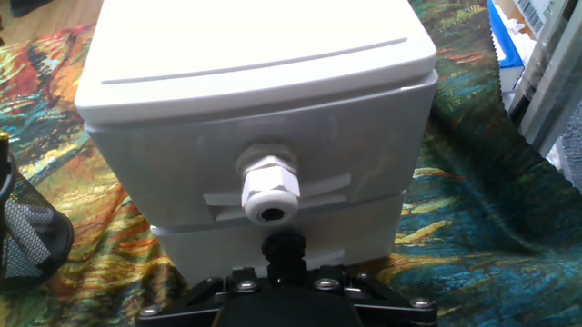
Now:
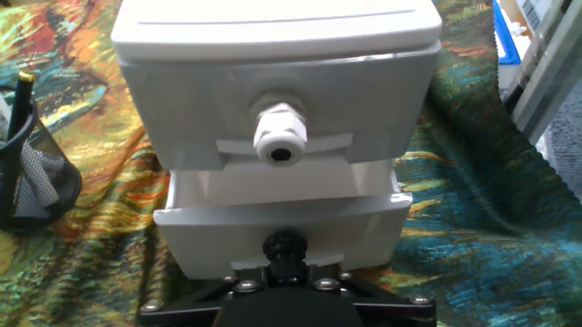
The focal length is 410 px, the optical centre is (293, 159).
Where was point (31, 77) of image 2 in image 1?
[6, 134]
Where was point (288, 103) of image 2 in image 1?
[276, 155]
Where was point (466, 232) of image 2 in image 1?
[482, 256]
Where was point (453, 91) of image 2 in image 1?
[453, 102]
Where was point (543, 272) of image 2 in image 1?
[569, 297]
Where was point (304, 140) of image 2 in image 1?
[296, 195]
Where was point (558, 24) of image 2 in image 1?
[562, 33]
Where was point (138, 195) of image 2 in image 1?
[132, 244]
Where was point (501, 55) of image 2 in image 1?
[501, 59]
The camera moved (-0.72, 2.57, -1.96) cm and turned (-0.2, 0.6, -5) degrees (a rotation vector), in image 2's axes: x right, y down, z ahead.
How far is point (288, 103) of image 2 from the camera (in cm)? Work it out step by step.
Same point in image 1: (276, 155)
Lens distortion: small
With the camera's turn undone = (276, 155) rotated by (0.2, -0.6, 5) degrees = (272, 152)
Disparity in y = 152 − 103 = 49 px
Pixels from centre = 152 − 159 = -7 px
Depth = (focal length × move down − pixels from centre × move ahead) ÷ disparity = (410 × 2.57 − (-7) × (-1.96)) ÷ 49 = (1053.7 − 13.72) ÷ 49 = 1039.98 ÷ 49 = 21.2 cm
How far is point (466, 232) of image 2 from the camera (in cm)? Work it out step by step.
Same point in image 1: (482, 256)
Lens distortion: small
With the camera's turn undone = (482, 256) rotated by (0.2, -0.6, 5) degrees = (468, 270)
Disparity in y = 270 − 232 = 38 px
Pixels from centre = 270 − 159 = 111 px
Depth = (focal length × move down − pixels from centre × move ahead) ÷ disparity = (410 × 2.57 − 111 × (-1.96)) ÷ 38 = (1053.7 − (-217.56)) ÷ 38 = 1271.26 ÷ 38 = 33.5 cm
